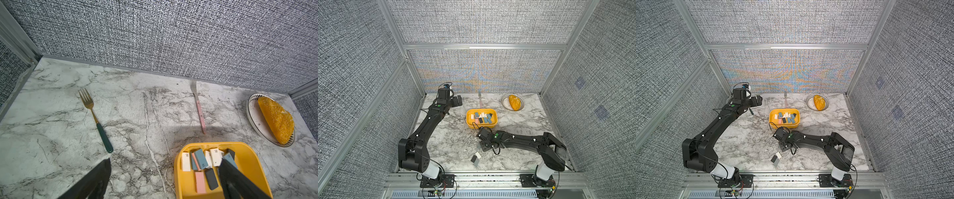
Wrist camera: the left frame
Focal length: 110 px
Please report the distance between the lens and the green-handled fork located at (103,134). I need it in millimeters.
about 292 millimeters

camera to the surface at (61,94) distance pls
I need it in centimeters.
about 31.6 centimeters

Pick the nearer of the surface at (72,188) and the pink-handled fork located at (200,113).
the surface at (72,188)

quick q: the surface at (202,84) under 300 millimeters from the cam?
no

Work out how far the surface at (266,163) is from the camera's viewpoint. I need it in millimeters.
about 376 millimeters

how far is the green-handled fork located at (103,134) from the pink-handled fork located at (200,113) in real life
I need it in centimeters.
about 31.0 centimeters

